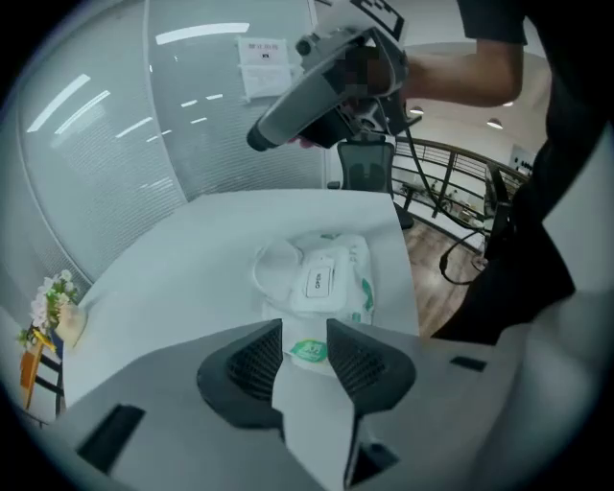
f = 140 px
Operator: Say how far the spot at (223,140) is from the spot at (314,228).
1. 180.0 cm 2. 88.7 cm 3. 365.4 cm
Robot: 2.
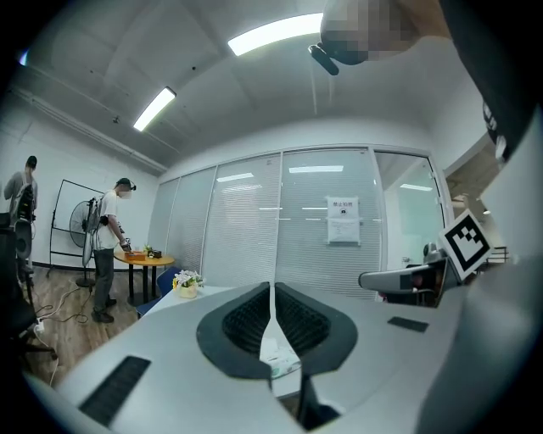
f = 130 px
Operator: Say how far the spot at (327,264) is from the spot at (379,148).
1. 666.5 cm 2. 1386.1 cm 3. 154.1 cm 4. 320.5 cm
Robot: 3.
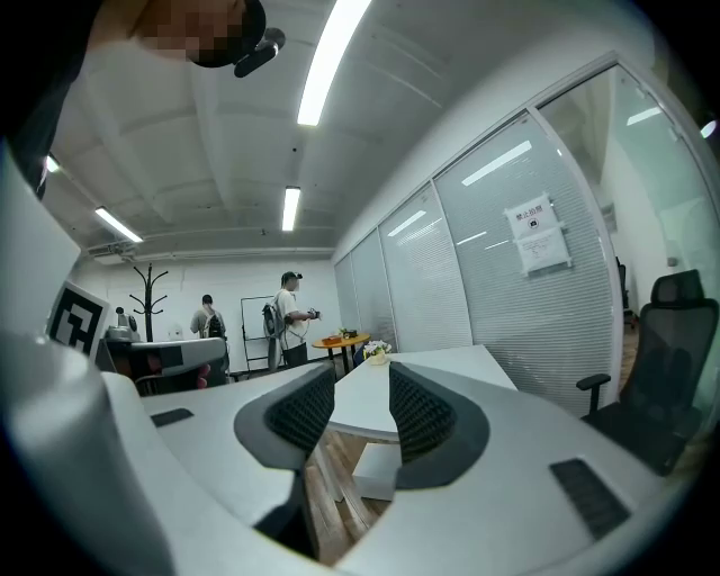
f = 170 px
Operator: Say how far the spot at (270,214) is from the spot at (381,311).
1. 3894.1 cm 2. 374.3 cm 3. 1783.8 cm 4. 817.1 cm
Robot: 2.
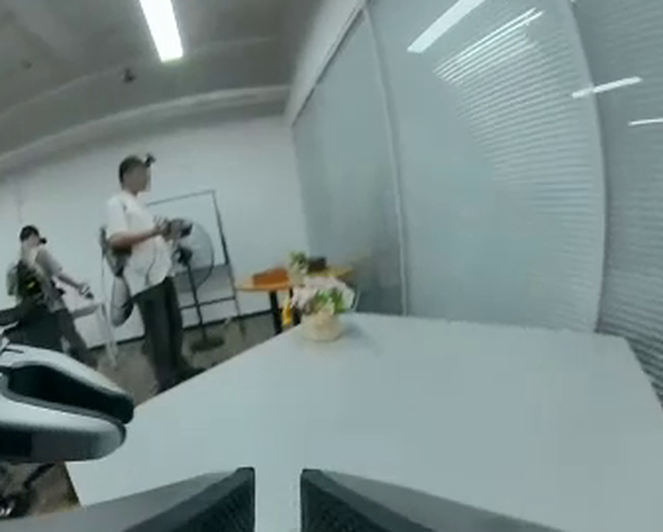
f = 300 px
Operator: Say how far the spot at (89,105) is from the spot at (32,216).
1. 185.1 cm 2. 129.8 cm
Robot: 1.
